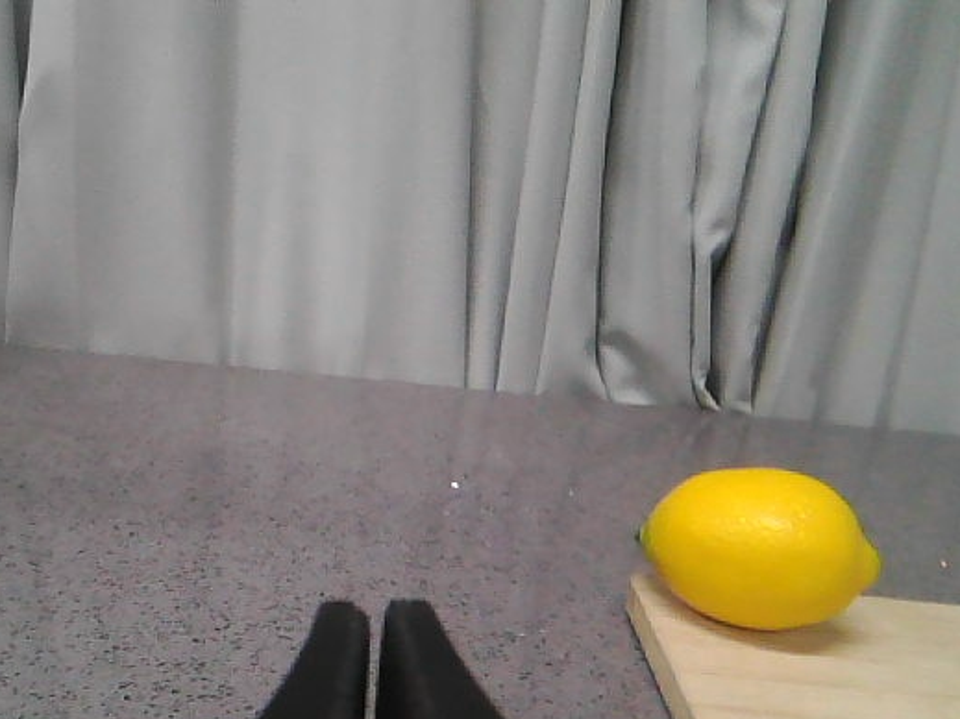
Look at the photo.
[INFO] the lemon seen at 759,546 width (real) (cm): 7.6
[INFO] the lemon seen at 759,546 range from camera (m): 0.364
